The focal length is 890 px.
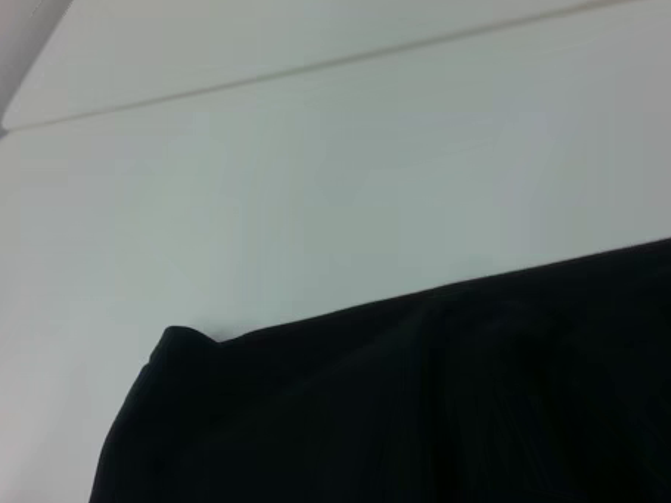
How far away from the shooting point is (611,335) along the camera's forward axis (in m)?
0.284

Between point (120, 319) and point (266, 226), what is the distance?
0.100m

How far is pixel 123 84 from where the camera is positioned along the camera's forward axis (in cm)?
64.7

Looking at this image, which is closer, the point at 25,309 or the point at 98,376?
the point at 98,376

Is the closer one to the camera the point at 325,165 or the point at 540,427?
the point at 540,427

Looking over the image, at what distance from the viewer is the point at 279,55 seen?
0.528 metres

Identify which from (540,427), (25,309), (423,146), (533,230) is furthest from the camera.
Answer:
(25,309)

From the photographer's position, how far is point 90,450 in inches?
16.68

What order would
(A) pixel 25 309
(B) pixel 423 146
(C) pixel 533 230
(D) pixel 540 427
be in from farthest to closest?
(A) pixel 25 309 → (B) pixel 423 146 → (C) pixel 533 230 → (D) pixel 540 427

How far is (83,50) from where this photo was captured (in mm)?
736

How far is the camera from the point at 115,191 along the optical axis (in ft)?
1.845

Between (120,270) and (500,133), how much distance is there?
23.7 centimetres

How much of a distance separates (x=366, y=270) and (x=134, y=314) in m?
0.152

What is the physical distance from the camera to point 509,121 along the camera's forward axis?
1.229 ft

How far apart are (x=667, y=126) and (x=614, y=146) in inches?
0.75

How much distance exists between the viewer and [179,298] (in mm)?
451

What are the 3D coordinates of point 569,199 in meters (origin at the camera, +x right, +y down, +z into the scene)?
(0.086, -0.019, 0.331)

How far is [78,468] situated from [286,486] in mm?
148

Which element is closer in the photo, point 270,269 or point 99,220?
point 270,269

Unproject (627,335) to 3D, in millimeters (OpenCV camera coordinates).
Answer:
(91, 26, 281)

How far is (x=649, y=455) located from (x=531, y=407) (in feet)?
0.128

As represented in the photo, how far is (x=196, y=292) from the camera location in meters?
0.444

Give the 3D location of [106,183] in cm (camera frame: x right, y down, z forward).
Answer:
(-14.8, -4.4, 57.7)
